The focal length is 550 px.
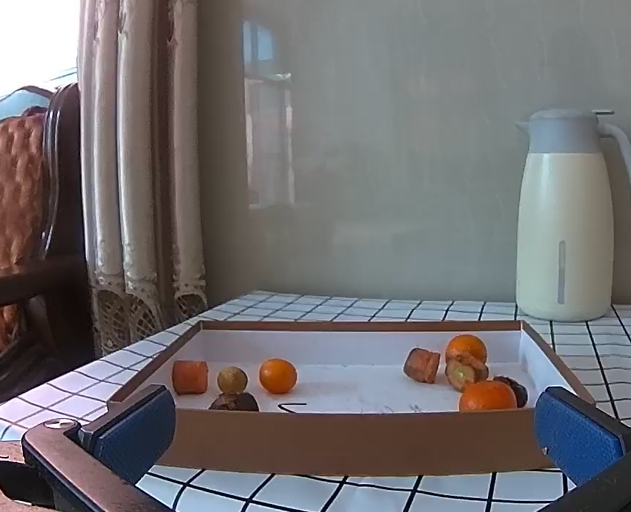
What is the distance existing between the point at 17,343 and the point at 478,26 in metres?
0.94

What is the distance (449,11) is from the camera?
0.78 metres

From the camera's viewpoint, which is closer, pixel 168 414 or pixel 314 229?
pixel 168 414

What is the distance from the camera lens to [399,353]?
0.54 meters

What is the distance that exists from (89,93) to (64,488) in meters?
0.92

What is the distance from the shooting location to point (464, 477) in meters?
0.33

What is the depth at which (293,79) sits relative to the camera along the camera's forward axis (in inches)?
34.91

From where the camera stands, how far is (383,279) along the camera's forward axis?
0.87 metres

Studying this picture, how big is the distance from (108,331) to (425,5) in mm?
752

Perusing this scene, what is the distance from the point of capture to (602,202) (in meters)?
0.64

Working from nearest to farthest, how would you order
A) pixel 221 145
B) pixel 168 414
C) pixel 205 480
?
pixel 168 414
pixel 205 480
pixel 221 145

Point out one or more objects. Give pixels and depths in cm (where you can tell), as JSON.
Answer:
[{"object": "box", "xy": [358, 439], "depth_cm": 33.6}, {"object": "bigger orange", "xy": [488, 398]}]

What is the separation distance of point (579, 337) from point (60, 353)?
83.3cm

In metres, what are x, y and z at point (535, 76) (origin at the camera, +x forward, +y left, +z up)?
(0.742, -0.325, 0.270)

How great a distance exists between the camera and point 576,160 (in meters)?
0.63

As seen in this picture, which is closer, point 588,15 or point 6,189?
point 588,15

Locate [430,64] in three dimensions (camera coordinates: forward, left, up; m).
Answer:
(0.799, -0.174, 0.296)

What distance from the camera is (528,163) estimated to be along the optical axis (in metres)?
0.68
